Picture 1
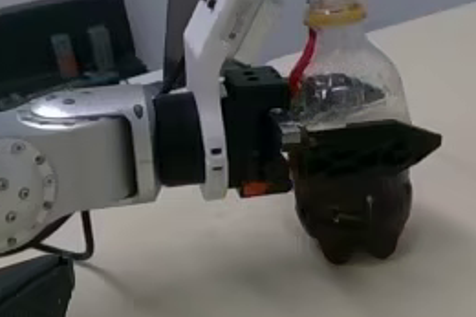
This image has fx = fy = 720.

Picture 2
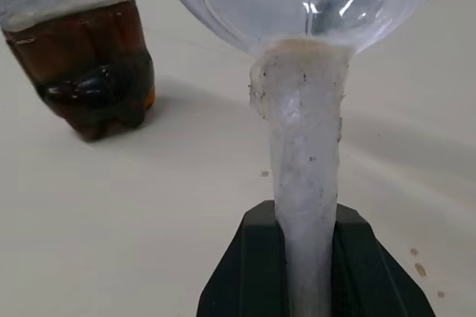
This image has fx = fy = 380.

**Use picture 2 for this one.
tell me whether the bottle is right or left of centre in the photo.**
left

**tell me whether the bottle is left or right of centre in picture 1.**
right

